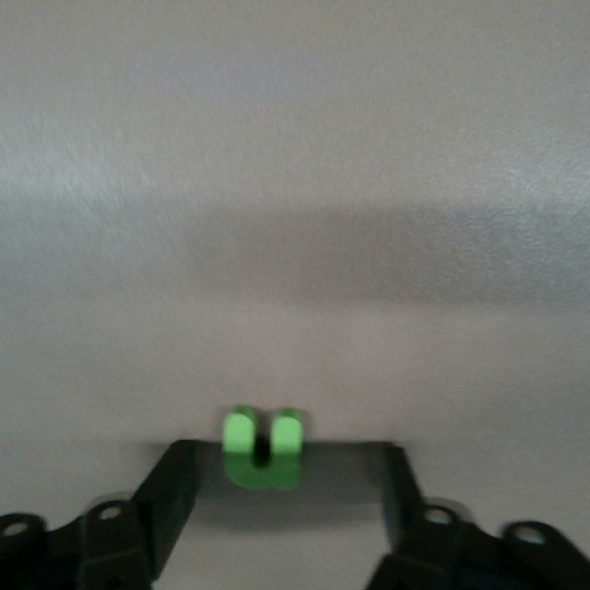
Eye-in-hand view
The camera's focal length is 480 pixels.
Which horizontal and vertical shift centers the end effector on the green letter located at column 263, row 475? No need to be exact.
The horizontal and vertical correction to target the green letter located at column 263, row 475 is 1 centimetre left and 1 centimetre up.
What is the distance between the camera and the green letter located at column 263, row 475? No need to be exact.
The estimated depth of the green letter located at column 263, row 475 from the camera is 14 centimetres.
